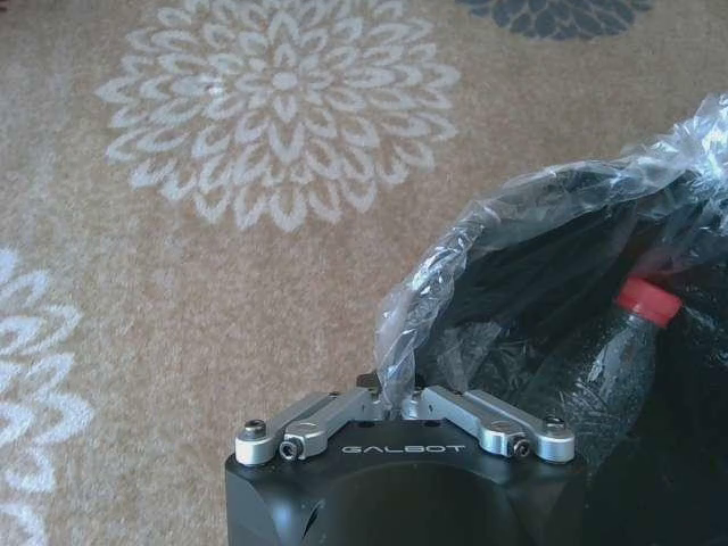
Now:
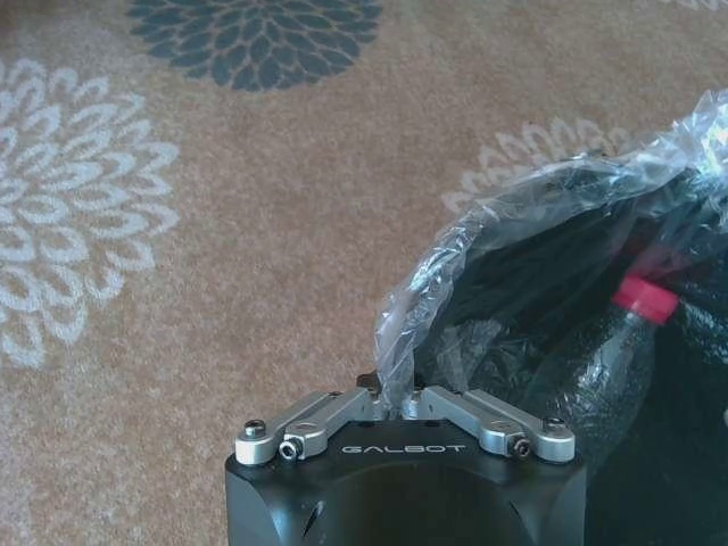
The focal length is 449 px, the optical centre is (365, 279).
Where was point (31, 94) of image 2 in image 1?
[341, 5]
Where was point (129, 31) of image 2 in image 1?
out of view
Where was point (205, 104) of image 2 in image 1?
[485, 40]
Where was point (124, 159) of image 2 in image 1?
[412, 73]
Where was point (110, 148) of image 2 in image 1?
[402, 61]
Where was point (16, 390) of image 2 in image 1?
[317, 237]
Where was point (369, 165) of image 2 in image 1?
[634, 125]
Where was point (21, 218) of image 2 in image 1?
[327, 103]
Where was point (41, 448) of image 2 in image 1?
[334, 288]
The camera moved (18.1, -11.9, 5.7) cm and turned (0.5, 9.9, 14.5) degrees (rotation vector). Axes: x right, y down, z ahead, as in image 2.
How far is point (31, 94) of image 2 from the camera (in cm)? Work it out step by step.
Same point in image 1: (341, 5)
Lens distortion: small
Corrected for the turn = (341, 5) rotated by (-0.5, -9.9, -14.5) degrees = (192, 25)
Disparity in x = 192 - 31 = 161 px
Pixels from centre = 192 - 365 = -173 px
Depth = (focal length * move right - pixels from centre * move ahead) / disparity = (449 * 18.1 - (-173) * 5.7) / 161 = (8126.9 - (-986.1)) / 161 = 9113 / 161 = 56.6 cm
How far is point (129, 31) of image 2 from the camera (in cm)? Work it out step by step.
Same point in image 1: out of view, so can't triangulate
Estimated depth ≈ 62.3 cm
